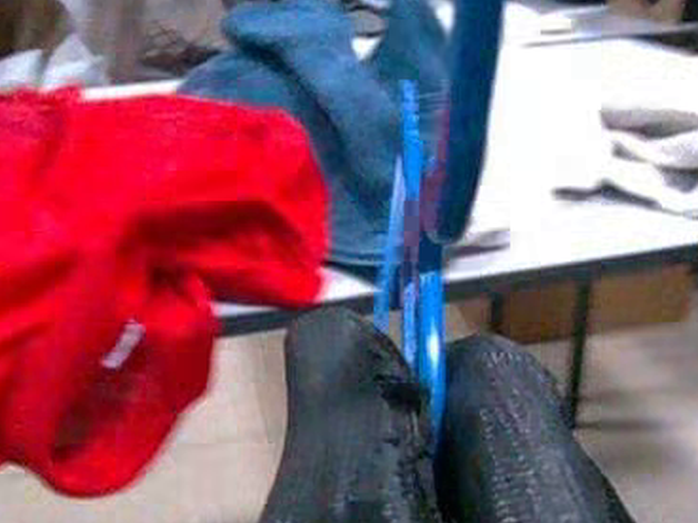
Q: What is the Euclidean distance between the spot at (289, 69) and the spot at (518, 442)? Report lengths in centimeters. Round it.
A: Approximately 55 cm
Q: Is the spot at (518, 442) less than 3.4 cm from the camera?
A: No
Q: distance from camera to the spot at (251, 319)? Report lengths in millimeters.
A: Approximately 460 mm
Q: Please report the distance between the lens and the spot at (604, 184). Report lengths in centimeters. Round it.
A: Approximately 61 cm
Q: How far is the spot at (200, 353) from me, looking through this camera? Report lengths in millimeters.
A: Approximately 447 mm
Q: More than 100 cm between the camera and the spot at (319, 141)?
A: No
